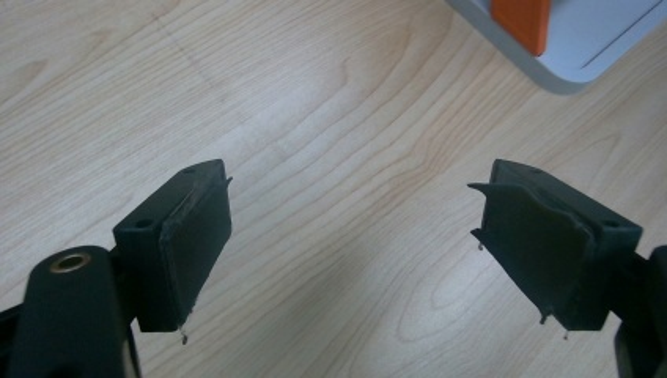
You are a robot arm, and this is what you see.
When the rack at column 584, row 38 and the surface at column 14, row 169 are compared by distance to the camera, the closer is the surface at column 14, row 169.
The distance separating the surface at column 634, row 309 and the rack at column 584, row 38 is roughly twenty-one centimetres.
Between the surface at column 641, row 359 and the surface at column 494, row 81, the greater distance from the camera belongs to the surface at column 494, row 81.
The scene depth at the surface at column 390, row 120 is nineteen centimetres.
